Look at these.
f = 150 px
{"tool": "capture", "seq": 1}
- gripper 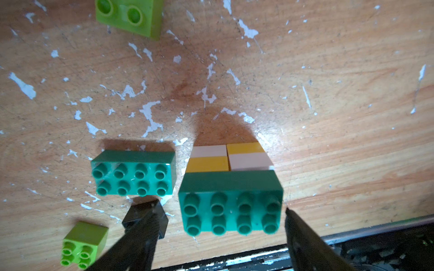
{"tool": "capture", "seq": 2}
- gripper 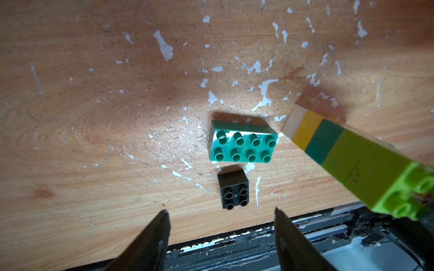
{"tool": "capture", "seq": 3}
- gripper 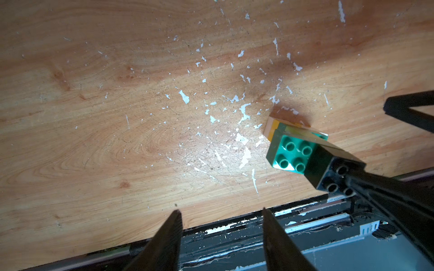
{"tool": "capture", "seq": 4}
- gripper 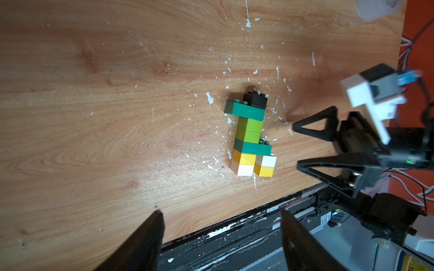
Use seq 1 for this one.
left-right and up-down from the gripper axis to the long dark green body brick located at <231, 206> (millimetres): 7 right and 7 up
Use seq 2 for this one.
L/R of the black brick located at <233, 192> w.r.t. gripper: right
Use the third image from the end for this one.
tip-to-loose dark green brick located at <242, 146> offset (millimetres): 22 right, 10 up and 62 forward
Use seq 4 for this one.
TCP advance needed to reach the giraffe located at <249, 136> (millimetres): 174
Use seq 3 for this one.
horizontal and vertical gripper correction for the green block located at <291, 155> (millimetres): 66 right and 6 up
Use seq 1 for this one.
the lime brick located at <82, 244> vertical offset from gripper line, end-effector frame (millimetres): 76 down
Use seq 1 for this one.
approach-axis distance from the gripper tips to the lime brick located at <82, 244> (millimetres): 27
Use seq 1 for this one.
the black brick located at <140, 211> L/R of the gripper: left
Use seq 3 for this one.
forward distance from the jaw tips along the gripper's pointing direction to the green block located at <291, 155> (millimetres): 55
